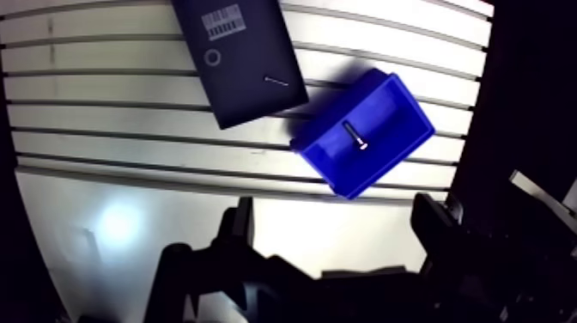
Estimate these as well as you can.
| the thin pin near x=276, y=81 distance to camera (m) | 0.43 |
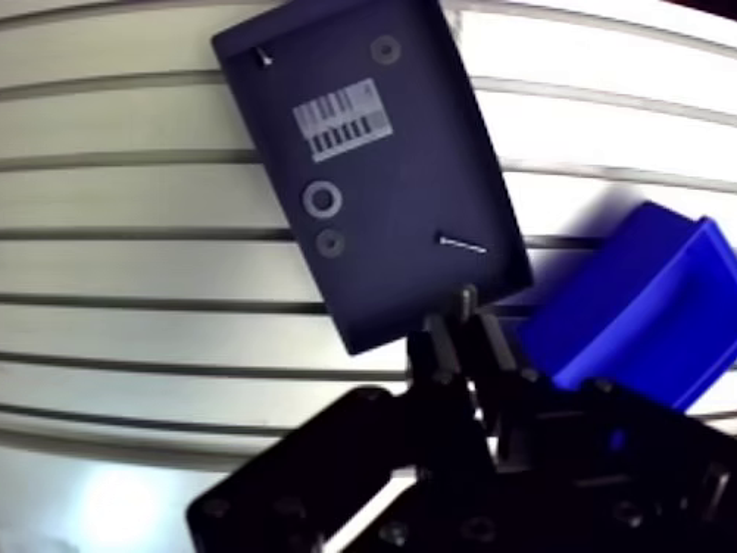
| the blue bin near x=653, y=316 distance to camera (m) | 0.38 |
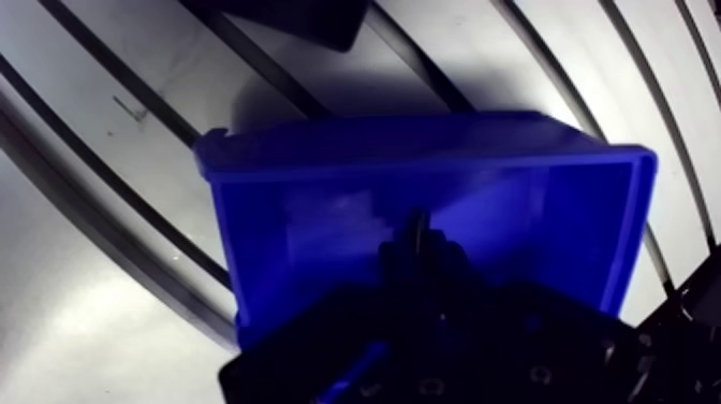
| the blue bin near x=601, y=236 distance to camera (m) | 0.14 |
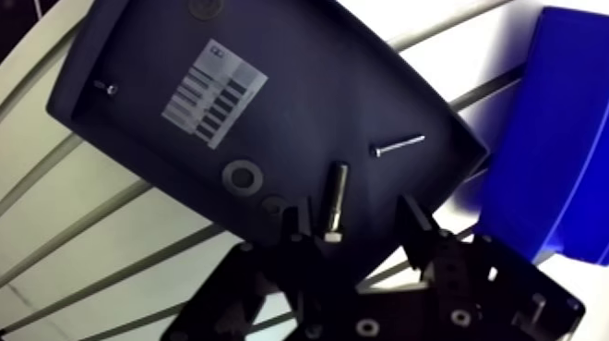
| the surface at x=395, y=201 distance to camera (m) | 0.22 |
